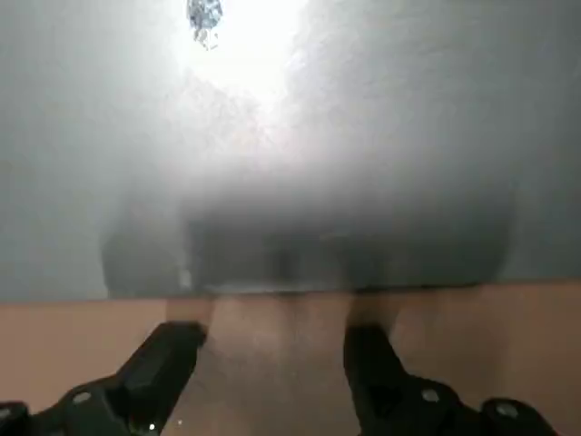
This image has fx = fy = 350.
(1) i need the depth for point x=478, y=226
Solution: 5.5 in
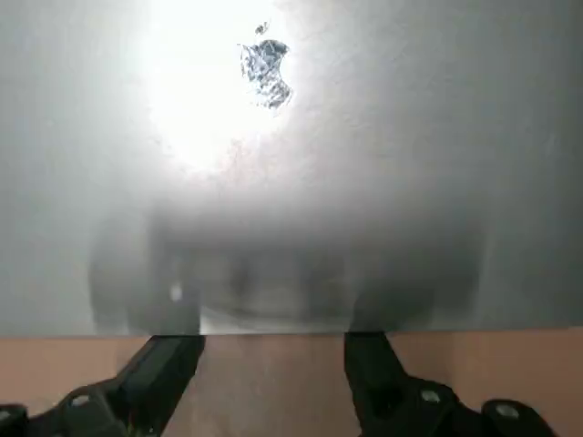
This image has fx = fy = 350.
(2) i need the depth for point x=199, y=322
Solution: 5.6 in
